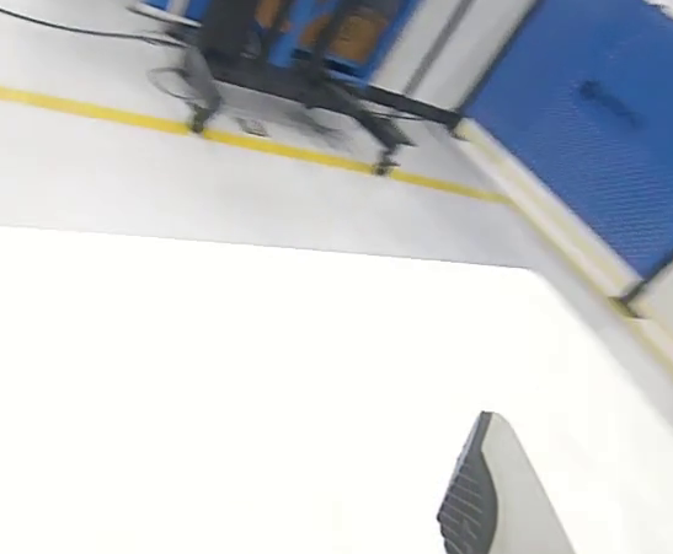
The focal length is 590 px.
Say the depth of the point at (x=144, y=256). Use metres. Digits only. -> 0.42
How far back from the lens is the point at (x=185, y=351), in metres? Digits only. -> 0.38
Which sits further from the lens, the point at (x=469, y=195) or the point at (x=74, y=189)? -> point at (x=469, y=195)
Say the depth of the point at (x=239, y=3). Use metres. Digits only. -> 2.37
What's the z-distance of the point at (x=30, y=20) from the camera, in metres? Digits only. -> 2.32
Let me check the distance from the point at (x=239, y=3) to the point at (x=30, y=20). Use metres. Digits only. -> 0.83
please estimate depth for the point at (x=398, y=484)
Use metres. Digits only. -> 0.40
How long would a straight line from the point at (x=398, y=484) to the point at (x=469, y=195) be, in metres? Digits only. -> 3.07
